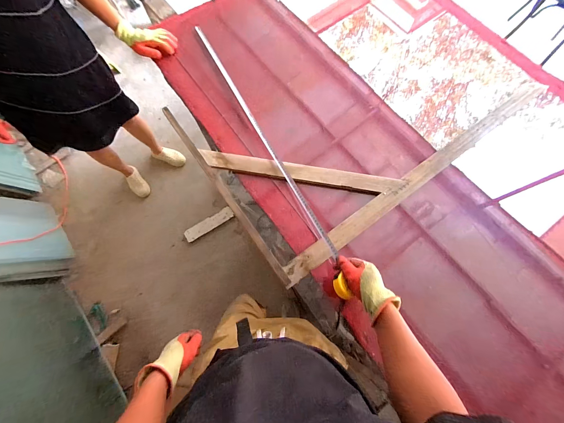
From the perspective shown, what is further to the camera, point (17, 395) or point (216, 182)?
point (17, 395)

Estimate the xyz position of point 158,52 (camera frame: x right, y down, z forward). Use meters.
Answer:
(-0.484, -0.622, 0.959)

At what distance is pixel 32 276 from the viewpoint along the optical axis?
1571 mm

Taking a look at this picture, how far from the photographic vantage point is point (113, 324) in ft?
4.696

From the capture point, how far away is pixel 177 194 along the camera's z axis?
5.554 ft

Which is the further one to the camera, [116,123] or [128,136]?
[128,136]

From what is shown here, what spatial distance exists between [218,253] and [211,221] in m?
0.224

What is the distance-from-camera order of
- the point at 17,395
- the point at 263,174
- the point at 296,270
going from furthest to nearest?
1. the point at 17,395
2. the point at 263,174
3. the point at 296,270

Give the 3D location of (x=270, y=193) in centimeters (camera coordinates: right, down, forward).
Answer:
(-4.0, -6.1, 82.0)

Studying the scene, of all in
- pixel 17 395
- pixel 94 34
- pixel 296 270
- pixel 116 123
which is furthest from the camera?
pixel 94 34

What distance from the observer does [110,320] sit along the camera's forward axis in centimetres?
147.3

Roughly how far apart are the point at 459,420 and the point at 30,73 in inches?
62.79

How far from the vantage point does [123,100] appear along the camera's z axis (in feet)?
3.964

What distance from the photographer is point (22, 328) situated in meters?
1.626

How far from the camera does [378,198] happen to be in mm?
790

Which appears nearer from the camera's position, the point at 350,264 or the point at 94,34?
the point at 350,264

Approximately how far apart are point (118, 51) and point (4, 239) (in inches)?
65.02

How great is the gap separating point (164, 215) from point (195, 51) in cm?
106.3

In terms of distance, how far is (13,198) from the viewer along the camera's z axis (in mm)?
1561

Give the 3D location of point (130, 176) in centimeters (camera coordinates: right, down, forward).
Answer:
(-104.1, -23.8, 167.9)

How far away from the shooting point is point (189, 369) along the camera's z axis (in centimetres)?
68.1

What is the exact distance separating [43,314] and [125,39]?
1867 millimetres

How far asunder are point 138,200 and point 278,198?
1330mm
